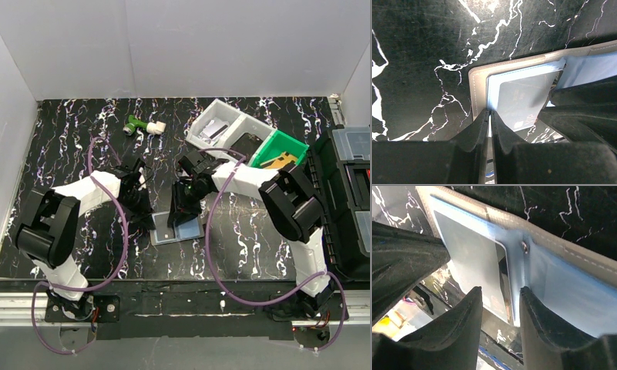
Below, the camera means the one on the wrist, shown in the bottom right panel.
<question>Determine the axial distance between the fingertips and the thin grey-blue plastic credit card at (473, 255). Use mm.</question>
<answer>24 mm</answer>
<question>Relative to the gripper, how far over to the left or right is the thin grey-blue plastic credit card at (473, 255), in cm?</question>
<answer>left 1.7 cm</answer>
